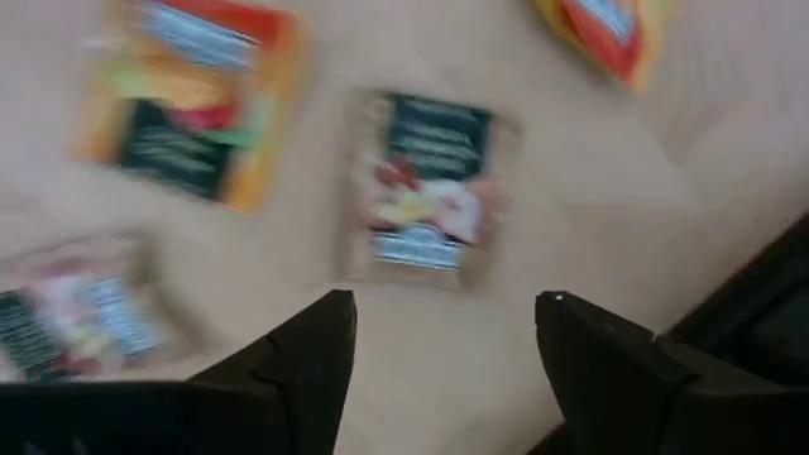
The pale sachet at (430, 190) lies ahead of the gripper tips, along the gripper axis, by 7.2 centimeters.
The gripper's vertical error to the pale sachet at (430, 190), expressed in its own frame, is 1.0 centimeters up.
